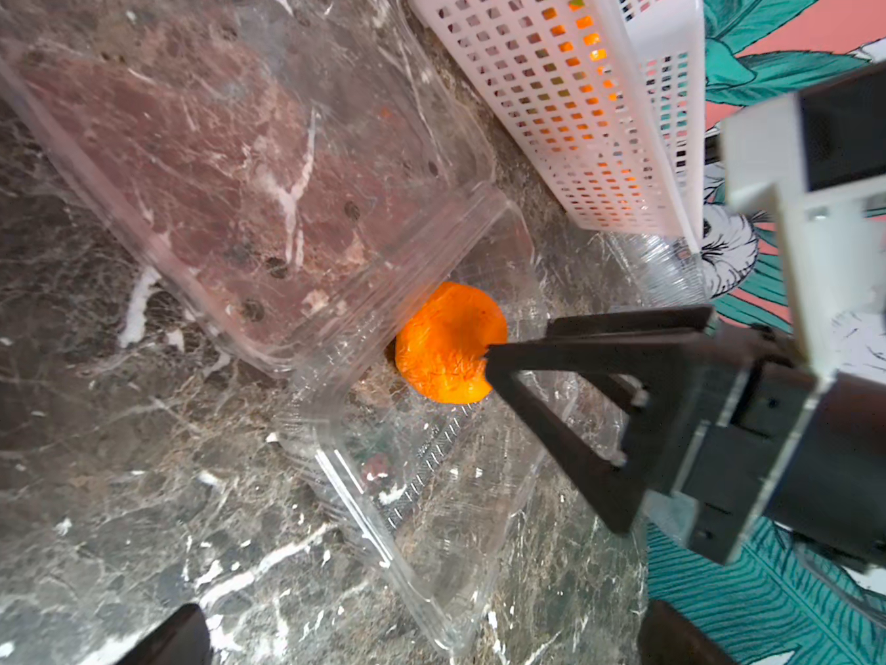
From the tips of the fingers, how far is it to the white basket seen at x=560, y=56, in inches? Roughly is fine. 11 inches.
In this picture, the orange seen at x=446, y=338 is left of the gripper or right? Right.
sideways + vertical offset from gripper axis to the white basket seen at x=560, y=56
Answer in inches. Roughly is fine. Right: 3 inches, up: 5 inches.
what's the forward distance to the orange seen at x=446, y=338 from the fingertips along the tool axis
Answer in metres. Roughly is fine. 0.14 metres.
